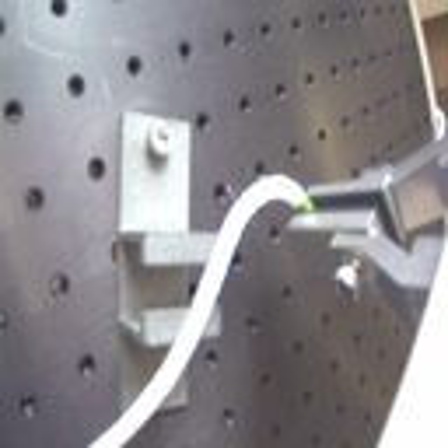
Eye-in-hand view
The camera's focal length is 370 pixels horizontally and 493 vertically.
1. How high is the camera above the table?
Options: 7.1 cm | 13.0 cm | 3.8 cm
13.0 cm
